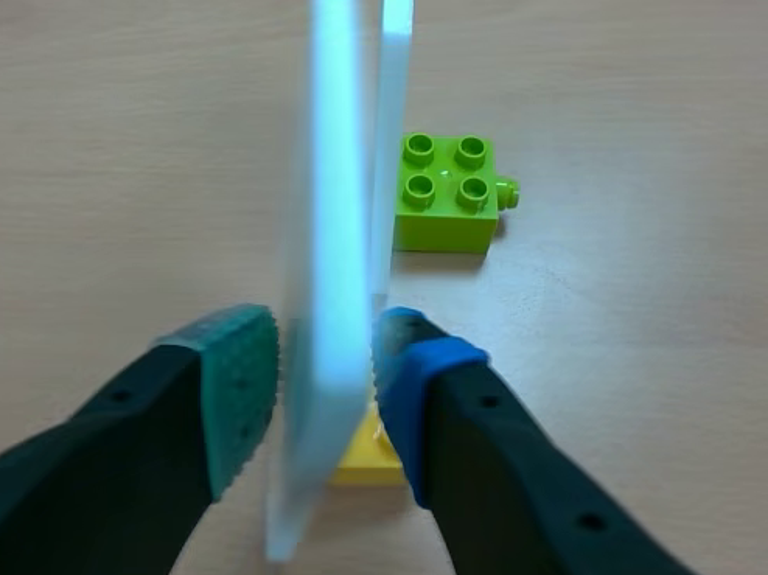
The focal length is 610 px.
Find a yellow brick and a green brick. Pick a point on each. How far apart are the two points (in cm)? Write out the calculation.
Yellow brick: pixel (364, 456), depth ≈ 15.7 cm
Green brick: pixel (448, 215), depth ≈ 18.2 cm
Gap across the image ≈ 7.1 cm
Depth gap = 18.2 - 15.7 = 2.5 cm
Total distance = √(gap across the image² + depth gap²) = √(7.1² + 2.5²) = 7.5 cm
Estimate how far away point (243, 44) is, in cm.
25.2
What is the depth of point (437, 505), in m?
0.100
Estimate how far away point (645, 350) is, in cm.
18.8
